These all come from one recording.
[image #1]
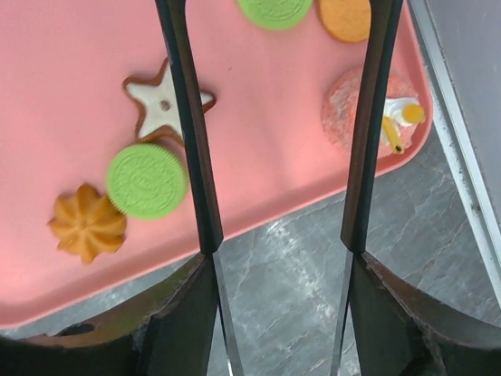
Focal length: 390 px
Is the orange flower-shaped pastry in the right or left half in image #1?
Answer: left
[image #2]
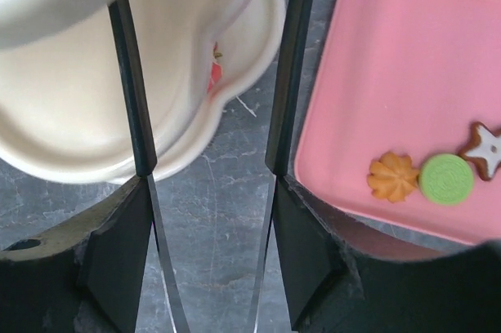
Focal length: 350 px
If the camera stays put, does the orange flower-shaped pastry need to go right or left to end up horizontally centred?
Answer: left
